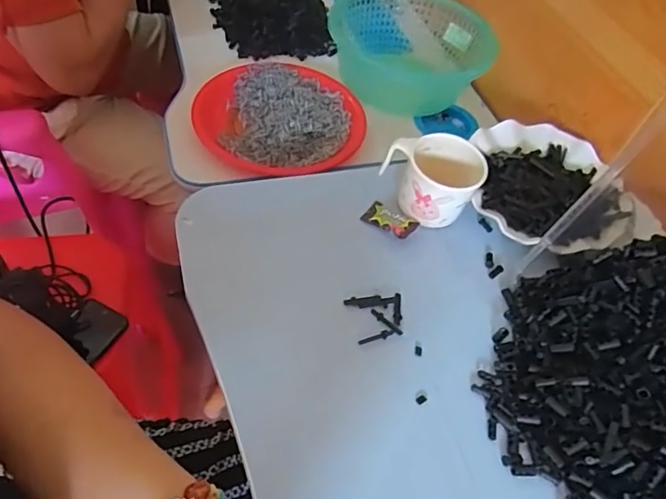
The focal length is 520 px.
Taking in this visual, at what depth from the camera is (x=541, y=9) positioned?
80.9 cm

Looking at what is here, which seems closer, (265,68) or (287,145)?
(287,145)

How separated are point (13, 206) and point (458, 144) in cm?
77.6

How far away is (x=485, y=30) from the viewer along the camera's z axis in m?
0.797

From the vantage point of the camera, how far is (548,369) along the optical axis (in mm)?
470

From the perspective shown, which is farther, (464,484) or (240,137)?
(240,137)

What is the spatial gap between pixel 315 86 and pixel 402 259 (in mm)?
361

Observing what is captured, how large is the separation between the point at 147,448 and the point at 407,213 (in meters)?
0.351

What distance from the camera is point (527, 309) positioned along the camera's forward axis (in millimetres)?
506

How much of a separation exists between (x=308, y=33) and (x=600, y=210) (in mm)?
540

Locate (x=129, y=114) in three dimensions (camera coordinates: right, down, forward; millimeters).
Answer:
(-362, -239, 904)

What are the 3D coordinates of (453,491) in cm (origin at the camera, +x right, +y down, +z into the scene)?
(9.2, 18.6, 40.8)

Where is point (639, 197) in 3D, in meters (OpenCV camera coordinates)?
(0.332, -0.057, 0.593)

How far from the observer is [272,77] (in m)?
0.764

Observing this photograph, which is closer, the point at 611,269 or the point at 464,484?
the point at 464,484

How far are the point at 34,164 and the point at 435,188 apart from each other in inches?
27.67

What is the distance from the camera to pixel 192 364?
113.8 centimetres

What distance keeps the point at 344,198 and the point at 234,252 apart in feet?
0.437

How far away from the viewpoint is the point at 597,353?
1.539ft

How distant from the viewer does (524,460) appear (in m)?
0.430

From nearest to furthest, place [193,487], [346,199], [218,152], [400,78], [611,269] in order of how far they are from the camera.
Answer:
[193,487] → [611,269] → [346,199] → [218,152] → [400,78]

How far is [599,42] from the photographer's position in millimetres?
648

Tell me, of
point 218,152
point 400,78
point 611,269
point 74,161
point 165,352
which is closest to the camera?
point 611,269
